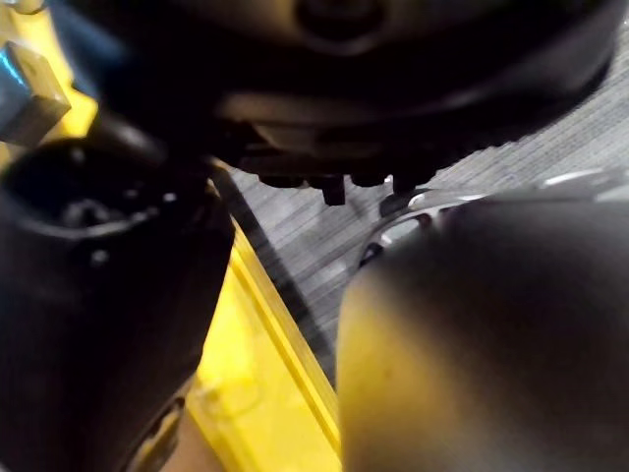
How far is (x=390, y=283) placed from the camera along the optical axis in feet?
0.384

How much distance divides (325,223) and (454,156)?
0.634 m

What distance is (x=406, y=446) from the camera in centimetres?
7.2

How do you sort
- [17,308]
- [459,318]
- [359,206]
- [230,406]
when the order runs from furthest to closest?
[359,206]
[230,406]
[459,318]
[17,308]

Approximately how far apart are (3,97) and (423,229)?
0.676 m

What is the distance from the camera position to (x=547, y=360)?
0.197 feet

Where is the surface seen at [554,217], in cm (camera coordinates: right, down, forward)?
(7.0, -0.7, 8.9)

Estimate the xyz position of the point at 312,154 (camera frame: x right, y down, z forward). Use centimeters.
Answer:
(-0.2, -1.7, 6.0)

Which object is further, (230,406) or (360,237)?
(360,237)

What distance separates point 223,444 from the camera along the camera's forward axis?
0.511 metres

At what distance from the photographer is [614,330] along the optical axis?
5.5 cm

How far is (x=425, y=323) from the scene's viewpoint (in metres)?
0.092

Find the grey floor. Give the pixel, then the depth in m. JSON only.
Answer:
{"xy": [324, 246], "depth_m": 0.708}

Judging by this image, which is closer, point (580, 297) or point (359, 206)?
point (580, 297)

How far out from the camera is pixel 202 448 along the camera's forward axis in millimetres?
486

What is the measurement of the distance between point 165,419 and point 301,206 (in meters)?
0.649

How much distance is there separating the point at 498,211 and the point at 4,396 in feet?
0.465

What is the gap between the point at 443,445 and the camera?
2.55 inches
